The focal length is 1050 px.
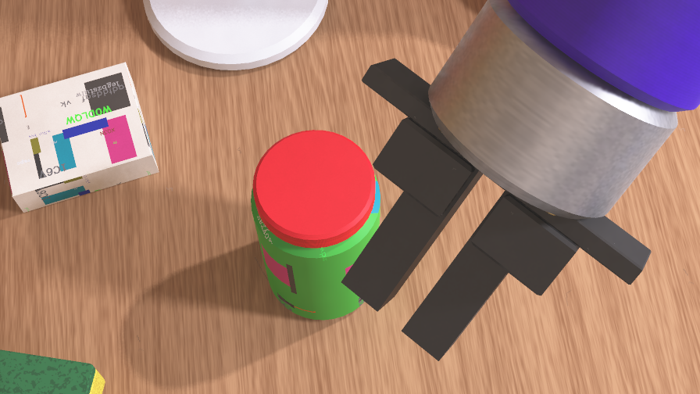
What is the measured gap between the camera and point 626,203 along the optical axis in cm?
69.1

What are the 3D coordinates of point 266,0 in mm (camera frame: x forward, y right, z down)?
(745, -59, -140)

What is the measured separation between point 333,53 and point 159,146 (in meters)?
0.140

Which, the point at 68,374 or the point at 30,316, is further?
the point at 30,316

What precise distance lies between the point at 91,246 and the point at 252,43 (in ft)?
0.584

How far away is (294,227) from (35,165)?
8.81 inches

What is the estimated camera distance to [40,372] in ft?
2.018

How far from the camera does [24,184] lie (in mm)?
675

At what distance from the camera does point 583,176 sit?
258mm

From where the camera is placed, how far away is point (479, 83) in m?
0.260

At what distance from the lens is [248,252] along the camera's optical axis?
68.1cm

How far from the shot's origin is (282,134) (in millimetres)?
718

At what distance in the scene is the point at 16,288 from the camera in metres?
0.672

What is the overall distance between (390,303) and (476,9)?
0.771 ft

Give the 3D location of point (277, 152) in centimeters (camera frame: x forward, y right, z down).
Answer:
(56.7, -3.9, -2.4)

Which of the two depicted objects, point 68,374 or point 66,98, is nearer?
point 68,374

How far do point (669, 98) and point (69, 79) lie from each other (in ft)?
1.753

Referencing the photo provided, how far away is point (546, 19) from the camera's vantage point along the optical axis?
0.247 meters

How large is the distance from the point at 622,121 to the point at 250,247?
45.3 centimetres

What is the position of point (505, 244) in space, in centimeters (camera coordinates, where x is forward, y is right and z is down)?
(28.3, 4.2, 1.3)
